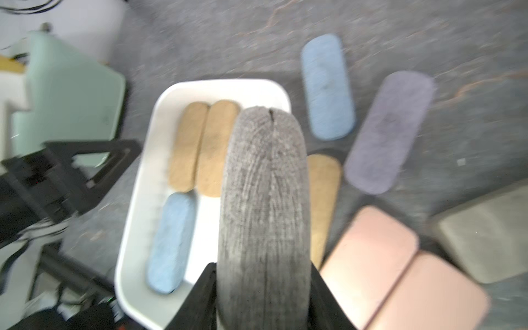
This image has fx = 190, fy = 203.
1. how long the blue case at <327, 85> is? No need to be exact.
About 159 mm
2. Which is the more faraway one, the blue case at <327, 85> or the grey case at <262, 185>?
The blue case
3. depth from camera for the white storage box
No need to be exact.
About 320 mm
